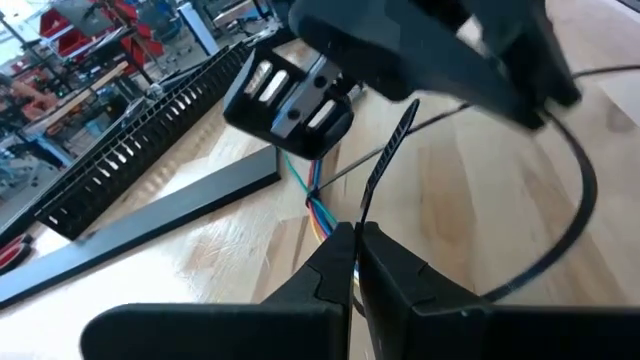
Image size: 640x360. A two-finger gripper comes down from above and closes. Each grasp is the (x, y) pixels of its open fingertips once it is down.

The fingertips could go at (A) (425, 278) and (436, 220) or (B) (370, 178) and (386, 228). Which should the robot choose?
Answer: B

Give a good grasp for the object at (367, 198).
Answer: [[370, 223], [381, 181]]

